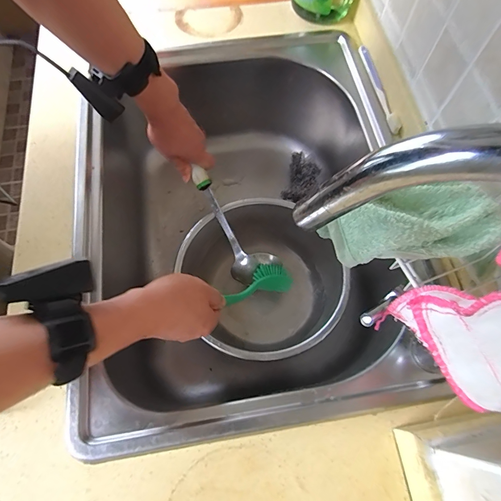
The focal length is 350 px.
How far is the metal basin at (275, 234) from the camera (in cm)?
60.3
